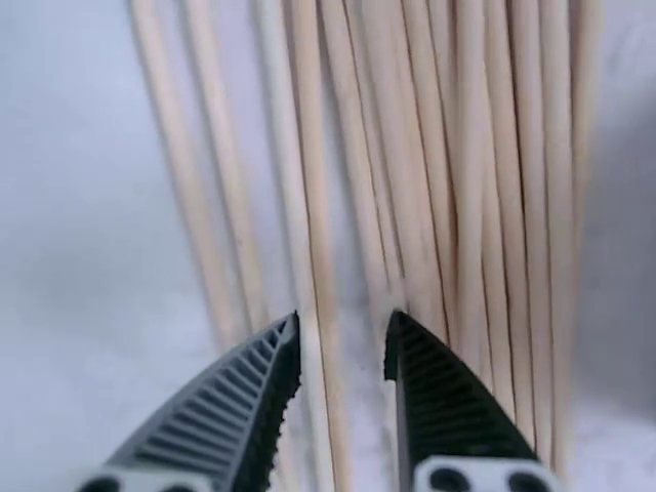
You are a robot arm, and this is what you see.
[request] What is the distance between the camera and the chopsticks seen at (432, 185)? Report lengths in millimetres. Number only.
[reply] 123
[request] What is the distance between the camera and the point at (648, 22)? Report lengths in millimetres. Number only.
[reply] 112
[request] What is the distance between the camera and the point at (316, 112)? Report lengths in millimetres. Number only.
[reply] 118
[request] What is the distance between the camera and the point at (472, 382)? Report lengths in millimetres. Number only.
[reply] 97
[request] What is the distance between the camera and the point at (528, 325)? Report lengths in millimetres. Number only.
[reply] 135
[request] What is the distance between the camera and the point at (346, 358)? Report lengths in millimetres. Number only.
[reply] 142
